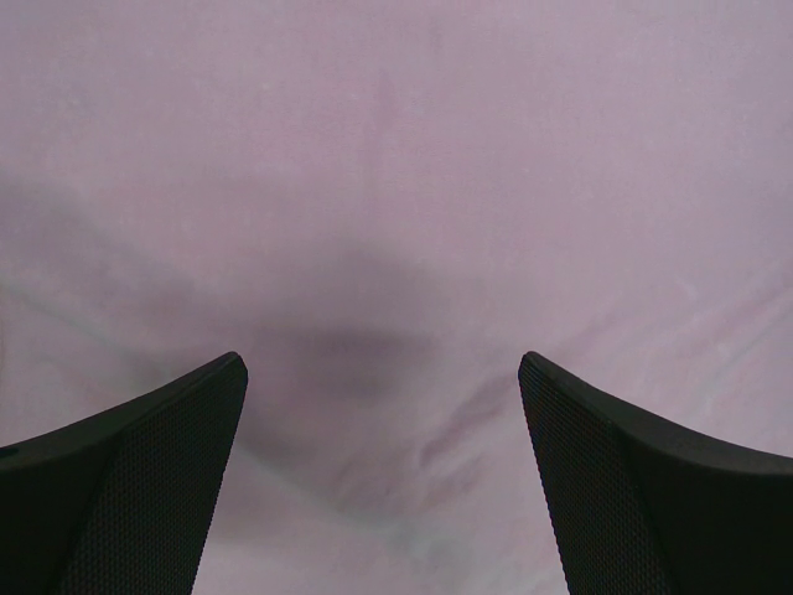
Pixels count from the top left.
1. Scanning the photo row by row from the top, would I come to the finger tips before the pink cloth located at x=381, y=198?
no
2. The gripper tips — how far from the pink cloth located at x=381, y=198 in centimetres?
6.9 cm
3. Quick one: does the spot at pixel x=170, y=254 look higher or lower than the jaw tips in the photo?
higher
